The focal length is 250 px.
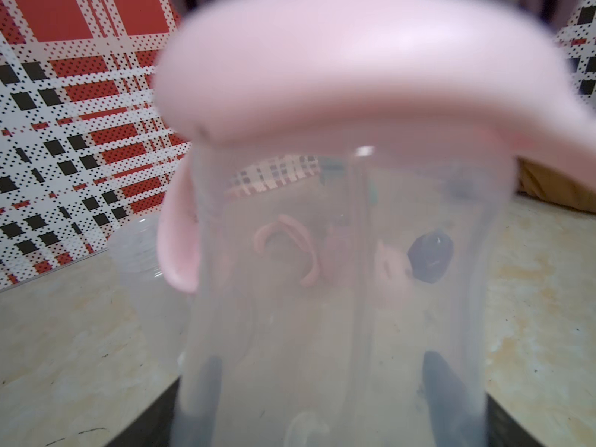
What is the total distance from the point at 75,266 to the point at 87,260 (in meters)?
0.02

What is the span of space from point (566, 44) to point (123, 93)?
31.48 inches

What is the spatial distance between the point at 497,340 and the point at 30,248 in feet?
2.35

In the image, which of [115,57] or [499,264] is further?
[115,57]

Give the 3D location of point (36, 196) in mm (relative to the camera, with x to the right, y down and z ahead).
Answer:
(-445, -44, 478)

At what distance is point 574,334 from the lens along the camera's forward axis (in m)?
0.19

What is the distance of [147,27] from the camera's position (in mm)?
463

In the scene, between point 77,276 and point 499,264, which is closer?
point 499,264

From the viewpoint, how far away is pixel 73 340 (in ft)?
1.06

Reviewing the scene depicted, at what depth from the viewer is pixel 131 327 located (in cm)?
32.1

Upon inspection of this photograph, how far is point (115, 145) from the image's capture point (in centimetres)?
50.6

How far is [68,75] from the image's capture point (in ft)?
1.44

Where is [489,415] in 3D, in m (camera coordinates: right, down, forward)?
(0.048, 0.045, 0.059)

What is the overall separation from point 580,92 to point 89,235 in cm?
96.5

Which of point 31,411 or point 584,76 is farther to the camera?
point 584,76

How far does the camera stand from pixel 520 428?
5.5cm

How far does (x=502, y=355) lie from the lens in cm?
19.4
